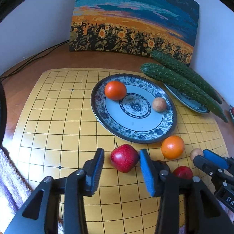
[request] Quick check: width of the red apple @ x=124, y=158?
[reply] 30 mm or so.
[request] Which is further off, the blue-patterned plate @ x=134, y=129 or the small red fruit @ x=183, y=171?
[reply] The blue-patterned plate, by depth.
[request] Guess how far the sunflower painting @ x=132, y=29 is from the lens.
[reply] It's about 266 mm away.
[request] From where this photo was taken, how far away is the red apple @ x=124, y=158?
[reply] Maybe 109 mm.
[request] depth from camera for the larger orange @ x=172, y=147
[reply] I'd say 128 mm.
